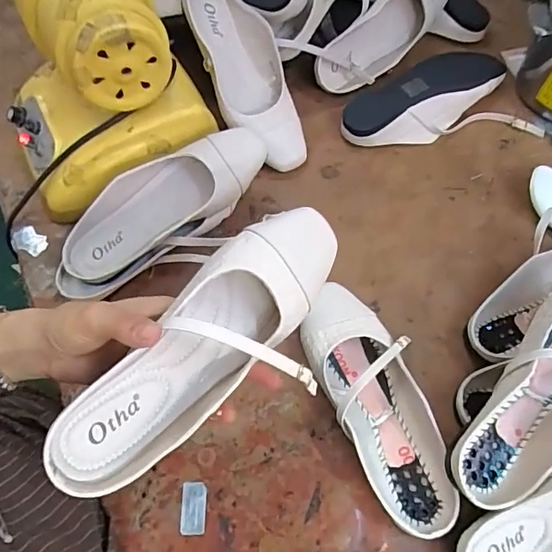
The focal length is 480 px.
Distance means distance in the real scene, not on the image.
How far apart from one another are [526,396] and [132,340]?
0.325 m

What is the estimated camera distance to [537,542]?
0.372 meters

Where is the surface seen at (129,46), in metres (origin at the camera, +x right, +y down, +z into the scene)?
(-0.133, -0.209, 0.442)

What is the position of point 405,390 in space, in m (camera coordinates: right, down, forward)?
(0.121, 0.107, 0.443)

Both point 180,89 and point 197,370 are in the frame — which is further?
point 180,89

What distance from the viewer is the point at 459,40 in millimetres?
644

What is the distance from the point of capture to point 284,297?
12.54 inches

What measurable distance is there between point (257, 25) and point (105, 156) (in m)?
0.236

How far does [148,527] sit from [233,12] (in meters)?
0.549

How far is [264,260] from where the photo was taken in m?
0.313

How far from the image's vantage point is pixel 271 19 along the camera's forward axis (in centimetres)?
55.7

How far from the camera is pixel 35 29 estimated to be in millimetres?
475

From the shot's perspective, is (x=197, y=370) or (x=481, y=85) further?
(x=481, y=85)

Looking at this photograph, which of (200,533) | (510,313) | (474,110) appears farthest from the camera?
(474,110)

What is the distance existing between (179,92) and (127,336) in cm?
37.1

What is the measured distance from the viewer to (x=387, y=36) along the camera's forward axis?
0.606 meters

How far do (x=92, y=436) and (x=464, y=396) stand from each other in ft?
1.040

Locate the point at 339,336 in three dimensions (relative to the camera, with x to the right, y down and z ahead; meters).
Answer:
(0.058, 0.055, 0.435)

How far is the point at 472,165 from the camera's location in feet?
1.842

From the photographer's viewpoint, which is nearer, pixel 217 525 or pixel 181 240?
pixel 217 525

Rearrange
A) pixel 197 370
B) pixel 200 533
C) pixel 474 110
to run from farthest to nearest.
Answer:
pixel 474 110
pixel 200 533
pixel 197 370

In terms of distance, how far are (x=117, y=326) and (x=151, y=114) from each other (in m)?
0.320

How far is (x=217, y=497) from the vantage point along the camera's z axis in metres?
0.421
